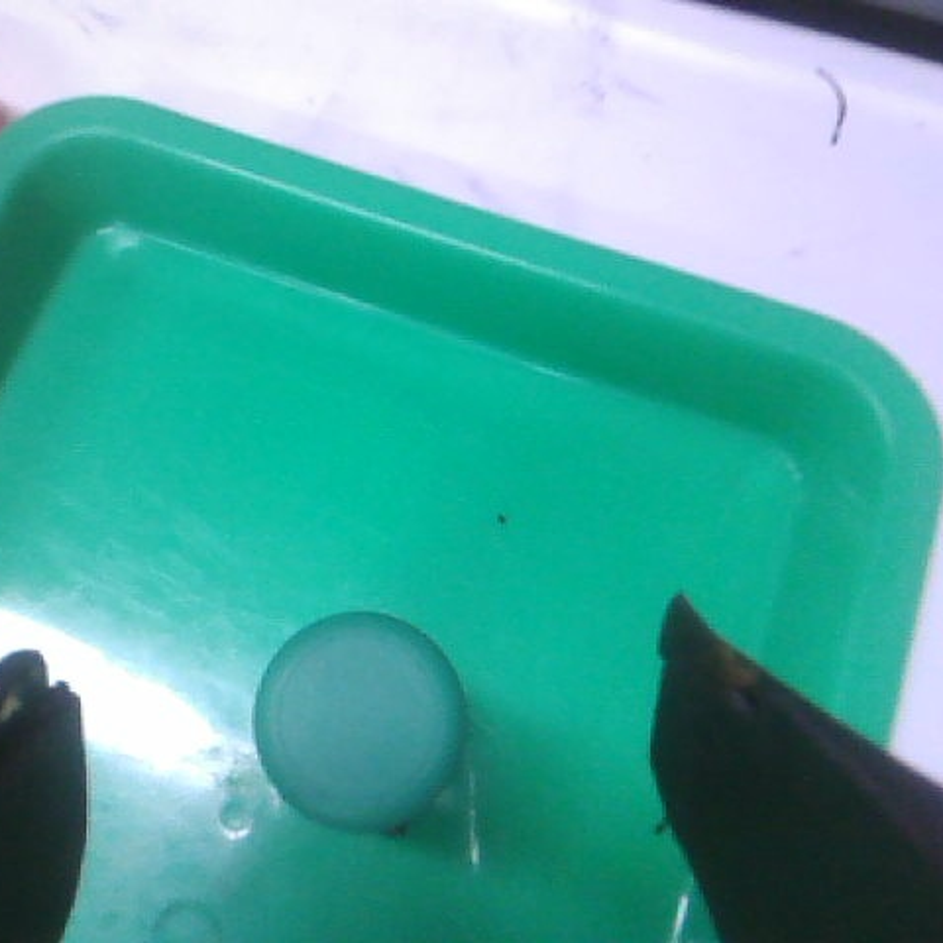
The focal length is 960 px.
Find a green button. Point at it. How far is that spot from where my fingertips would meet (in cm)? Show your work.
Where the fingertips would meet: pixel (366, 714), depth ~ 11.7 cm
Green button: pixel (358, 721), depth ~ 16.9 cm
Forward = object depth - fingertip depth = 16.9 - 11.7 = 5.2 cm
Right of the fingertips ~ 0.0 cm
Down from the fingertips ~ 1.6 cm
Total distance = sqrt(forward**2 + right**2 + down**2) = sqrt(5.2**2 + 0.0**2 + 1.6**2) = 5.4 cm
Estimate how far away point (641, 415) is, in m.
0.272
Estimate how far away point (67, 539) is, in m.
0.262
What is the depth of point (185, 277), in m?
0.288
